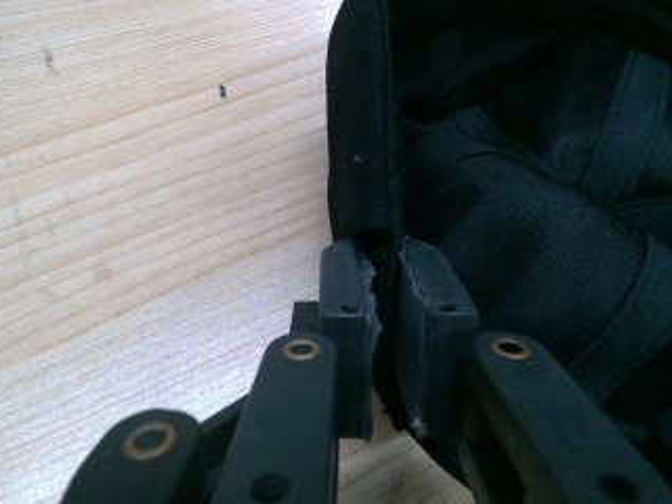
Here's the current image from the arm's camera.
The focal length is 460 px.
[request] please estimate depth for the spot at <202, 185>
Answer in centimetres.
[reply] Approximately 15.5 centimetres
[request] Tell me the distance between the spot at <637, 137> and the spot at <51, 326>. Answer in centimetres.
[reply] Approximately 18.5 centimetres
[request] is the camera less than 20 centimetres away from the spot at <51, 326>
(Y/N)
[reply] Y
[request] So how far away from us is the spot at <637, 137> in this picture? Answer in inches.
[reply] Approximately 5.5 inches
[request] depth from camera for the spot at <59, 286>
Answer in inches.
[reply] Approximately 5.4 inches
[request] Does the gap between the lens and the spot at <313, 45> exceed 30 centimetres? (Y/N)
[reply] N
